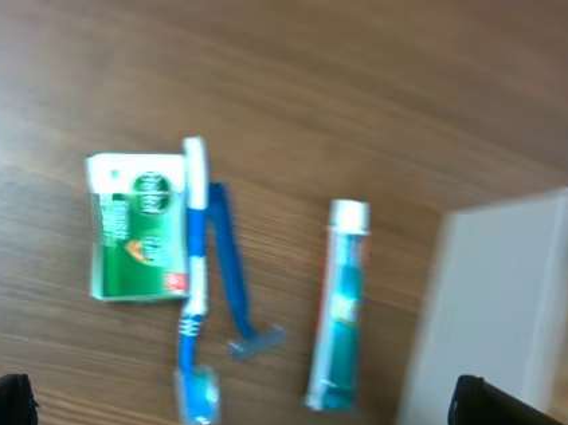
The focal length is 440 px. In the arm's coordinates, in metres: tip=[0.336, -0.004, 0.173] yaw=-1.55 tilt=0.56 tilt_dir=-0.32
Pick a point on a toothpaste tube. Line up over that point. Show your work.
Toothpaste tube: at (330, 396)
Spot straight below the gripper: (183, 314)
Gap right in the picture ≈ 0.100 m
Gap up in the picture ≈ -0.057 m
Picture right, in the arm's axes = (cos(yaw), sin(yaw)) = (cos(-1.55), sin(-1.55)) = (0.021, -1.000)
Picture up, in the arm's axes = (-sin(yaw), cos(yaw)) = (1.000, 0.021)
Move = gap right × picture right + gap up × picture up = 0.100 × (0.021, -1.000) + (-0.057) × (1.000, 0.021) = (-0.055, -0.101) m
New position = tip + move = (0.336, -0.004) + (-0.055, -0.101) = (0.281, -0.105) m
Distance to move = √((-0.055)² + (-0.101)²) = 0.115 m
Lined up before the move (within 0.02 m)? 0.115 ≥ 0.02, so no
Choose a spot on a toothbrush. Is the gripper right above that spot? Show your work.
Toothbrush: at (196, 381)
Spot straight below the gripper: (183, 314)
Gap right in the picture ≈ 0.008 m
Gap up in the picture ≈ -0.042 m
Picture right, in the arm's axes = (cos(yaw), sin(yaw)) = (cos(-1.55), sin(-1.55)) = (0.021, -1.000)
Picture up, in the arm's axes = (-sin(yaw), cos(yaw)) = (1.000, 0.021)
Move = gap right × picture right + gap up × picture up = 0.008 × (0.021, -1.000) + (-0.042) × (1.000, 0.021) = (-0.042, -0.009) m
New position = tip + move = (0.336, -0.004) + (-0.042, -0.009) = (0.294, -0.013) m
Distance to move = √((-0.042)² + (-0.009)²) = 0.043 m
Lined up (within 0.02 m)? 0.043 ≥ 0.02, so no
